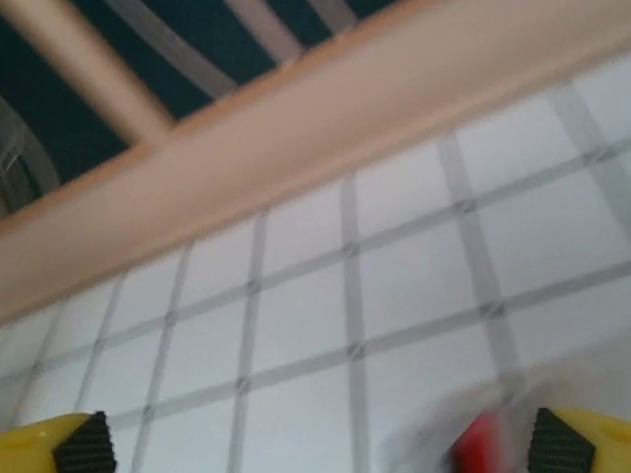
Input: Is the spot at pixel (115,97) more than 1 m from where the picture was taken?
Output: no
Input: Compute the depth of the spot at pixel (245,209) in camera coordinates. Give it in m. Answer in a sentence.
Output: The estimated depth of the spot at pixel (245,209) from the camera is 0.585 m.
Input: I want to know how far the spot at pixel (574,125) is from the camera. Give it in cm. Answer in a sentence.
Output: Relative to the camera, the spot at pixel (574,125) sits at a depth of 42.1 cm.
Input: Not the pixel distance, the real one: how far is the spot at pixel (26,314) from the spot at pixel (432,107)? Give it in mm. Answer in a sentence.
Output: Taking depth into account, the spot at pixel (26,314) and the spot at pixel (432,107) are 573 mm apart.
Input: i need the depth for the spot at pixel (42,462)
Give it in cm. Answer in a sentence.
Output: The spot at pixel (42,462) appears at a camera distance of 7.3 cm.
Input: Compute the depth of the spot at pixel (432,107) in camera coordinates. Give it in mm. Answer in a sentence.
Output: The estimated depth of the spot at pixel (432,107) from the camera is 507 mm.
